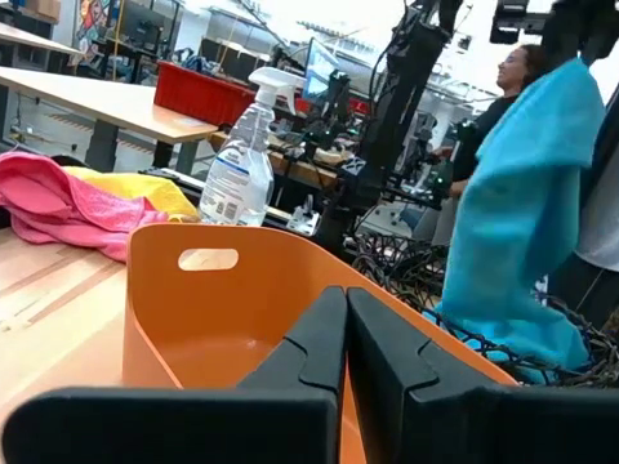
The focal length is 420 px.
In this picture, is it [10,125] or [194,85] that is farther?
[10,125]

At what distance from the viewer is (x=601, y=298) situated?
2674 mm

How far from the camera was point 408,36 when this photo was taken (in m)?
0.65

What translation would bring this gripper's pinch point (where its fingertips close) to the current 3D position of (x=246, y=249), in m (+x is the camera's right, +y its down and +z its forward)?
(-0.070, -0.003, 0.289)

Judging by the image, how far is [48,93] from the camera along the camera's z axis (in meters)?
1.46

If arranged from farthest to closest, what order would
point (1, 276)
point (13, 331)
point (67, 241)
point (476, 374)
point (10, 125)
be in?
1. point (10, 125)
2. point (67, 241)
3. point (1, 276)
4. point (13, 331)
5. point (476, 374)

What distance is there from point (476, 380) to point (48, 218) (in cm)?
54.3

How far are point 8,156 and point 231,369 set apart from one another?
359 millimetres

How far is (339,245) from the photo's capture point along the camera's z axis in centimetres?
76.5

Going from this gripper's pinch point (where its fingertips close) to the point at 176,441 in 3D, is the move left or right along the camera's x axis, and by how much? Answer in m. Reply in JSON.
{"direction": "left", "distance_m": 0.022}

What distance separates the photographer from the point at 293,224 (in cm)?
82.2

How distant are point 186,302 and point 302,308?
0.359ft

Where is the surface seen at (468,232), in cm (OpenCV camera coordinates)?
(17.4, 0.1, 45.6)

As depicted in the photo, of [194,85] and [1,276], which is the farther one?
[194,85]

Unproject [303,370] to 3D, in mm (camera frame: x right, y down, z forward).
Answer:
(-1, 21, 63)

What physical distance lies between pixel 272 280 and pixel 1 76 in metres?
1.60

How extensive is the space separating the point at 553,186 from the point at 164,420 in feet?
1.54

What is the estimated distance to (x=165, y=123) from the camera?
172.1cm

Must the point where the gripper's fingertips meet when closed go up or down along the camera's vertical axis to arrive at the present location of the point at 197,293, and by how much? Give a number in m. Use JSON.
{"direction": "down", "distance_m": 0.036}

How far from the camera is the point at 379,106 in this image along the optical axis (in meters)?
0.71

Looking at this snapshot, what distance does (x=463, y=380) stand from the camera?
0.199 ft

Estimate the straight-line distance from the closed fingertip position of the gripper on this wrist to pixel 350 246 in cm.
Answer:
67.2

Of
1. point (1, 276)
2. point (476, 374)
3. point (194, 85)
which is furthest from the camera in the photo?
point (194, 85)

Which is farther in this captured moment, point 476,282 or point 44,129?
point 44,129

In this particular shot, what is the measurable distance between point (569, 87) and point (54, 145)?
159.23 inches

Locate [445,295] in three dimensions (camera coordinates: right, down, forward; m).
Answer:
(0.157, 0.074, 0.481)

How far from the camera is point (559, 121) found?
409mm
